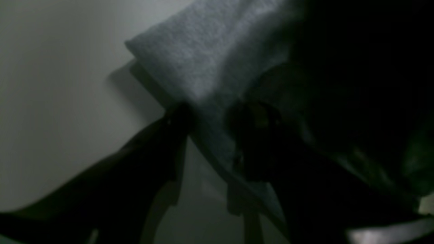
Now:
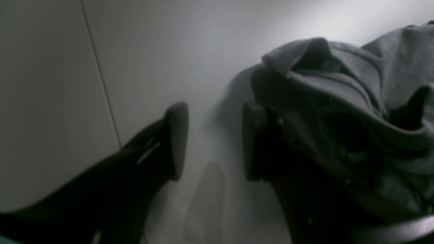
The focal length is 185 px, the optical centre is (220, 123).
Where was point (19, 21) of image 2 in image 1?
out of view
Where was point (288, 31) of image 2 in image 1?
out of view
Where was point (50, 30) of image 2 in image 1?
out of view
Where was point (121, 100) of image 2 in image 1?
out of view
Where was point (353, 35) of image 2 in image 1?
out of view
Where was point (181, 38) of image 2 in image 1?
out of view
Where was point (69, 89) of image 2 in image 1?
out of view
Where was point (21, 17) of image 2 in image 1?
out of view
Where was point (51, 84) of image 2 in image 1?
out of view
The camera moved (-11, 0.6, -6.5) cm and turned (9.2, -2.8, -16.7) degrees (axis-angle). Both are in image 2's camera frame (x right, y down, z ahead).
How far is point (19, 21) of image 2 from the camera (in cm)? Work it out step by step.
Match in image 1: out of view, so can't triangulate
Estimated depth ≈ 12.3 cm
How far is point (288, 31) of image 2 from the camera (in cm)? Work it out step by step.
Match in image 1: out of view, so can't triangulate
Estimated depth ≈ 18.2 cm
